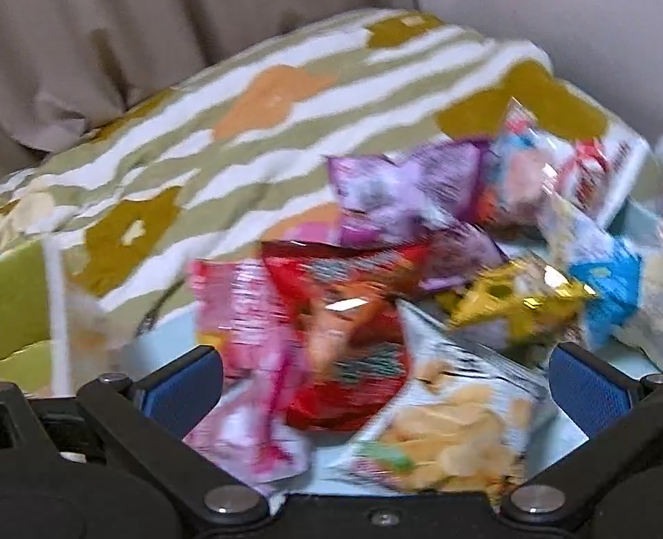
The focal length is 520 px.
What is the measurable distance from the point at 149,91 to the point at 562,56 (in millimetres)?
1054

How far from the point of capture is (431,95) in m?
0.890

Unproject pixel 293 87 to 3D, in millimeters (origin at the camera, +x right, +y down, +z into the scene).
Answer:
(-83, -373, 1028)

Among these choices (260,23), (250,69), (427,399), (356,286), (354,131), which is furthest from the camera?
(260,23)

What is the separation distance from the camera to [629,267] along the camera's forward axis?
0.250m

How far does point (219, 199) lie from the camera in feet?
2.722

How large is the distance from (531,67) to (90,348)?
2.683ft

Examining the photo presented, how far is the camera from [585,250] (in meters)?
0.272

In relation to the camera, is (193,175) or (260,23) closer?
(193,175)

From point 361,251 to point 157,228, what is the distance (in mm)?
613

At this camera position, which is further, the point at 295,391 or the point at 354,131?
the point at 354,131

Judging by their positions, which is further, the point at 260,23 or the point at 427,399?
the point at 260,23

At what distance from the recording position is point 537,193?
330 mm

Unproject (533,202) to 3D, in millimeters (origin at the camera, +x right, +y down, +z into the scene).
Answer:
(138, -45, 335)

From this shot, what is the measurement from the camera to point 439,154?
367 mm

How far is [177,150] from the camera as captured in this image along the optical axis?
101.6 centimetres

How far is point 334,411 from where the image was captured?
30.0 centimetres

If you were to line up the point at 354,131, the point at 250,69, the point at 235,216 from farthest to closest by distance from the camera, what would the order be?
1. the point at 250,69
2. the point at 354,131
3. the point at 235,216

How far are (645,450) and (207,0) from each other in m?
1.491

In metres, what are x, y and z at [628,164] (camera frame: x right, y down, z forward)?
(0.209, -0.072, 0.320)

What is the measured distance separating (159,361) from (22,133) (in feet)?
3.424

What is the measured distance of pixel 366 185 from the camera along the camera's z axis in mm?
364

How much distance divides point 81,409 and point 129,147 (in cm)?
110.2
